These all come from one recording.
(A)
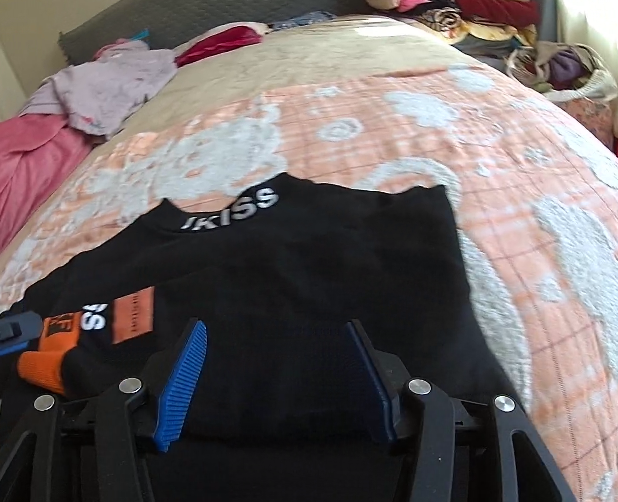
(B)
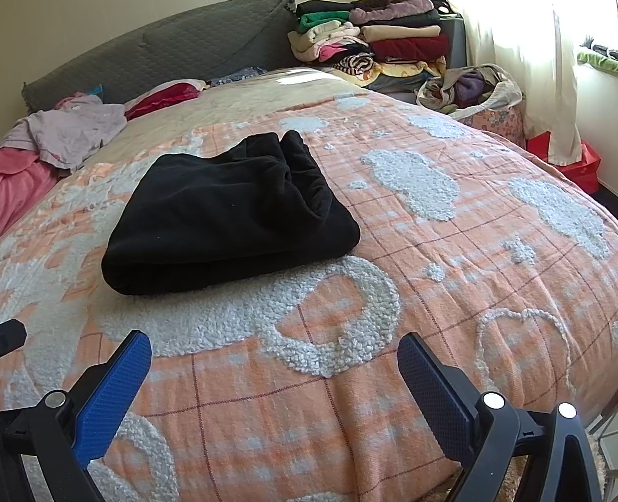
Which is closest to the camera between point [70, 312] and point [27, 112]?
Point [70, 312]
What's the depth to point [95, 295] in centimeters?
24.4 cm
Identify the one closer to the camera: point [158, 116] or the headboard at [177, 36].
Point [158, 116]
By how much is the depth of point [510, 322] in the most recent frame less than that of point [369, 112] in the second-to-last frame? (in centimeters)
22.4 cm
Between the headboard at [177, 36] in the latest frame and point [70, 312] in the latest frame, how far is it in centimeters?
213.7 cm
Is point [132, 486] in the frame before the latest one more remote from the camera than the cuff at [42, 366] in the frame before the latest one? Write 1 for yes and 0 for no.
0
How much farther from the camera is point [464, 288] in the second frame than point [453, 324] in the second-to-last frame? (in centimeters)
4.2 cm
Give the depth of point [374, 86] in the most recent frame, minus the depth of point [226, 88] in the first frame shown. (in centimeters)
82.4 cm
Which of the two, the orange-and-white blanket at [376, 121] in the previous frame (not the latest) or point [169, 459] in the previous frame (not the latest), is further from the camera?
The orange-and-white blanket at [376, 121] in the previous frame (not the latest)
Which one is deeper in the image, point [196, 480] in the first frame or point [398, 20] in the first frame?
Point [398, 20] in the first frame
